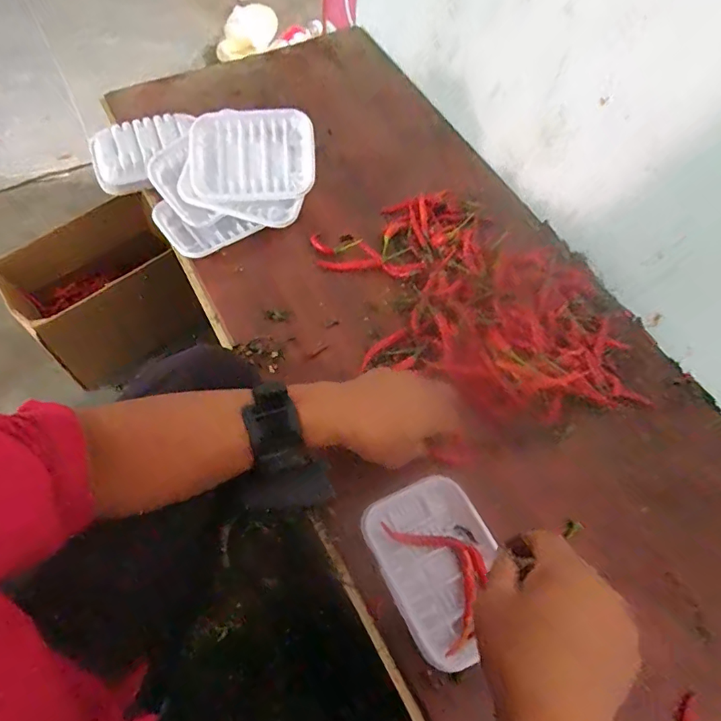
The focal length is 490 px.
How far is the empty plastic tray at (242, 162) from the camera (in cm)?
53.9
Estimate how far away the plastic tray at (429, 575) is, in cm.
39.5
